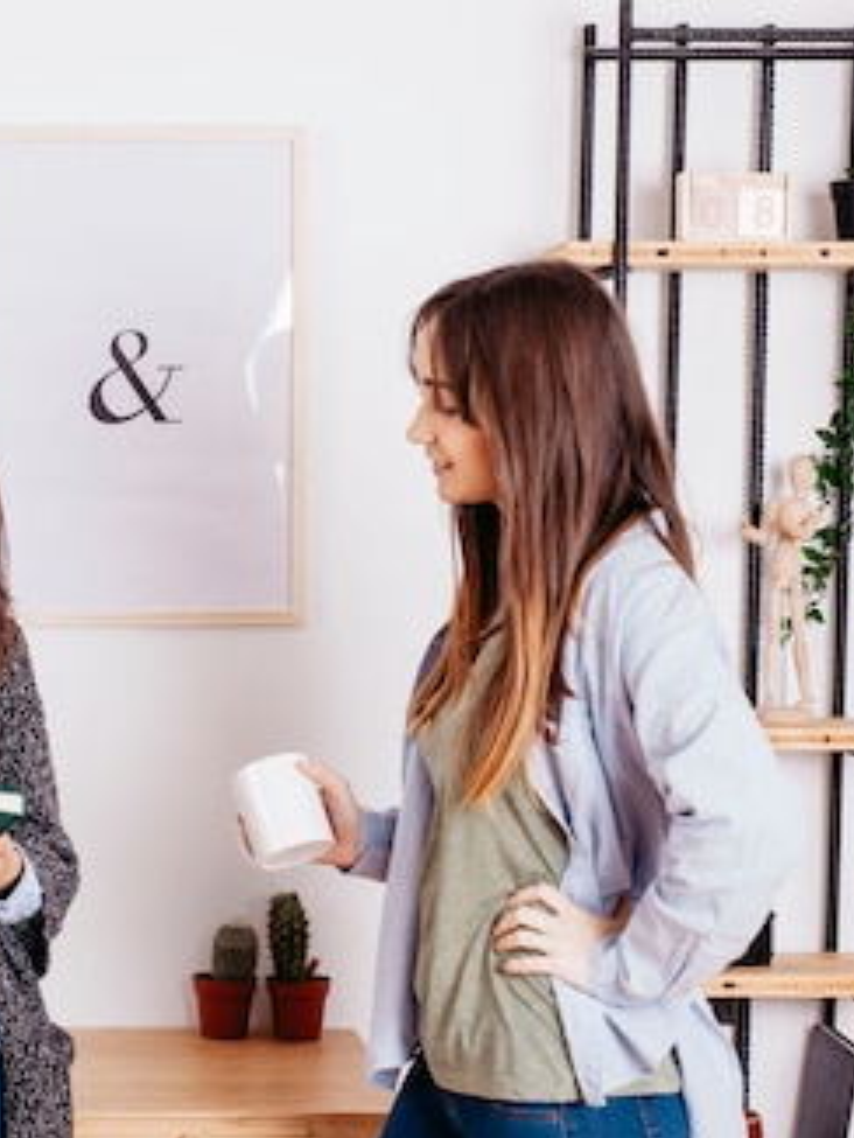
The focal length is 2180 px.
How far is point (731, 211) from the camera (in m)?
2.648
